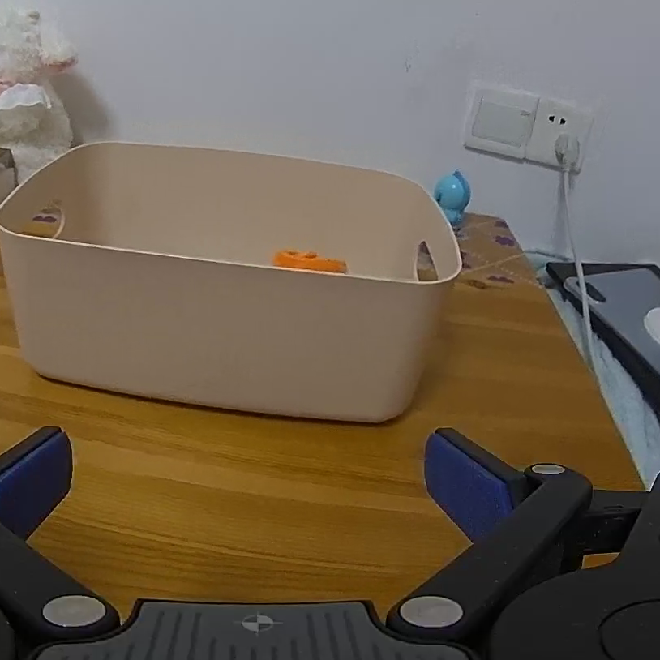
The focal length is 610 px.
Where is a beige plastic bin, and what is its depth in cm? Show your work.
Position in the image: (229, 343)
Edges: (1, 252), (442, 306)
Size in the image = √((442 - 1)² + (306 - 252)²) = 444 px
True size ≈ 26.1 cm
Depth = focal length × true size / size in the image = 610 × 26.1 / 444 = 35.9 cm
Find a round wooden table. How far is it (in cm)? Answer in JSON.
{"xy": [261, 481], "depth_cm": 34.8}
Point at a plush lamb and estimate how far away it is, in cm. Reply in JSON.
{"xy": [18, 92], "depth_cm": 64.0}
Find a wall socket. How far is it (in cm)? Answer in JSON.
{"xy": [529, 124], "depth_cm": 70.5}
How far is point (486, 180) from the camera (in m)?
0.754
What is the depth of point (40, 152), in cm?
68.2
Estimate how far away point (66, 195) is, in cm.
47.7
